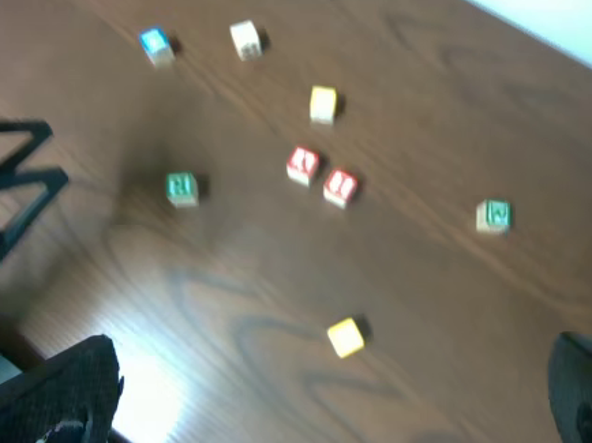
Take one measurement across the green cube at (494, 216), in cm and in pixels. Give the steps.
True size ≈ 3.9 cm
Endpoints: (476, 216), (510, 216)
Apparent size = 510 - 476 = 34 px
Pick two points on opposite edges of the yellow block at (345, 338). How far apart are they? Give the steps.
True size ≈ 3.4 cm
Endpoints: (338, 323), (353, 352)
Apparent size = √((353 - 338)² + (352 - 323)²) = 33 px
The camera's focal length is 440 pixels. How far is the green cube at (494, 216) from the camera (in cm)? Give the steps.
Distance = focal length × true size / apparent size = 440 × 3.9 / 34 = 50.5 cm
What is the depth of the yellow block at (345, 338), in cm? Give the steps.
Distance = focal length × true size / apparent size = 440 × 3.4 / 33 = 45.3 cm
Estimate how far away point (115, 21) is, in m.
0.62
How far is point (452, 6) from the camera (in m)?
0.65
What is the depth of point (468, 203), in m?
0.56
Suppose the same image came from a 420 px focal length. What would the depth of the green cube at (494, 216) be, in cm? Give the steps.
Distance = focal length × true size / apparent size = 420 × 3.9 / 34 = 48.2 cm
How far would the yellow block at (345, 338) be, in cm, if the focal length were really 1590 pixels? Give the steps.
Distance = focal length × true size / apparent size = 1590 × 3.4 / 33 = 163.8 cm
